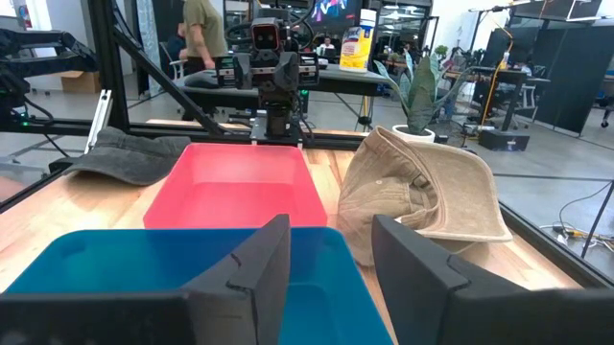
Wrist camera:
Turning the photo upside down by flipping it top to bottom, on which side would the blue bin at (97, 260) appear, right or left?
left
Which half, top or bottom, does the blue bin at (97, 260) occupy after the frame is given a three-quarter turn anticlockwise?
top
